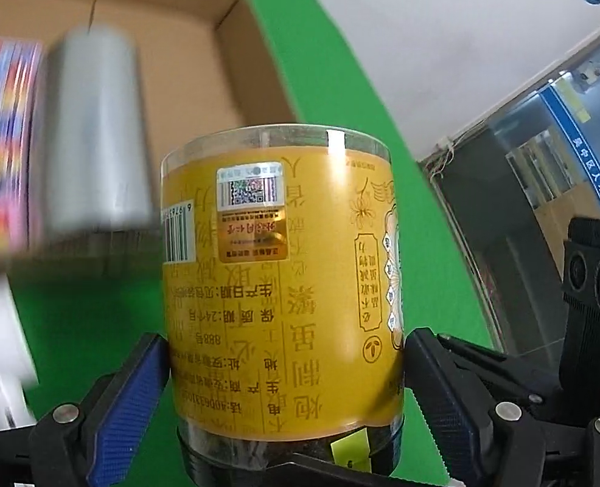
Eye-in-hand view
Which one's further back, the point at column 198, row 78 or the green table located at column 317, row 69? the green table located at column 317, row 69
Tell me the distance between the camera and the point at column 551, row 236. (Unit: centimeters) ~214.0 centimeters
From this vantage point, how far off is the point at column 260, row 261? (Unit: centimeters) ~9.8 centimeters
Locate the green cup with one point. I don't see a green cup.
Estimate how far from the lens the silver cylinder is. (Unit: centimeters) ~19.3 centimeters
